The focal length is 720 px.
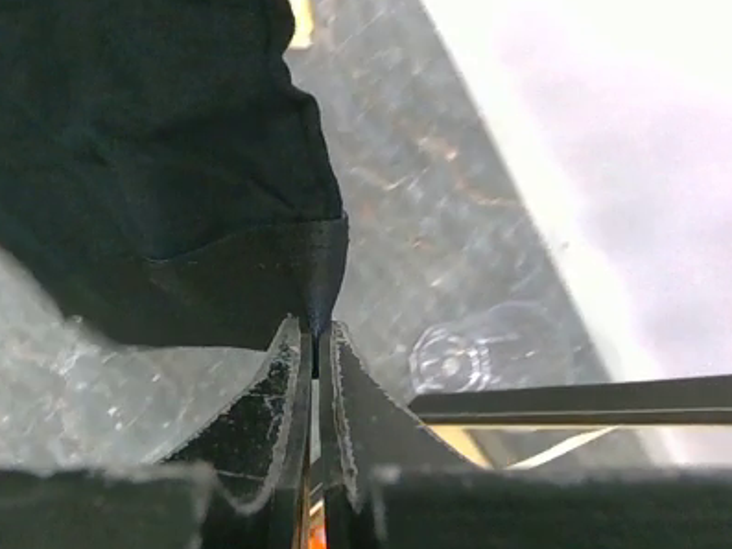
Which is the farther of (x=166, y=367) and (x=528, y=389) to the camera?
(x=166, y=367)

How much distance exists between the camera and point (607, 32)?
1.640 feet

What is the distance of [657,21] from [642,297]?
22.4cm

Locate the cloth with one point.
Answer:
[54,32]

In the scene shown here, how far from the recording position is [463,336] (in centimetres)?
56.4

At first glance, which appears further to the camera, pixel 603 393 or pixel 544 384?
pixel 544 384

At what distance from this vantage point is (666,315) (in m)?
0.584

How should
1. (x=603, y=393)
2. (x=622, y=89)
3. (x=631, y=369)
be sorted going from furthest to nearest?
1. (x=631, y=369)
2. (x=622, y=89)
3. (x=603, y=393)

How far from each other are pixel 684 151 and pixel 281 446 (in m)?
0.483

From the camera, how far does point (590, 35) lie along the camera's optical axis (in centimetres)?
51.2

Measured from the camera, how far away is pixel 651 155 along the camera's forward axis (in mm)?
521

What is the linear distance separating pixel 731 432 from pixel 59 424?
0.362 metres

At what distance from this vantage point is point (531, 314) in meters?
0.593

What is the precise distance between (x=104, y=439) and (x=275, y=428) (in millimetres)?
397

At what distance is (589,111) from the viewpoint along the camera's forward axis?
54.6cm

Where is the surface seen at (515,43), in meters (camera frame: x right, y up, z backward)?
(0.118, 0.183, -0.568)

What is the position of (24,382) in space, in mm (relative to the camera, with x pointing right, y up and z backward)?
(-208, -66, -431)

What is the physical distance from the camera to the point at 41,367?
43.6 centimetres
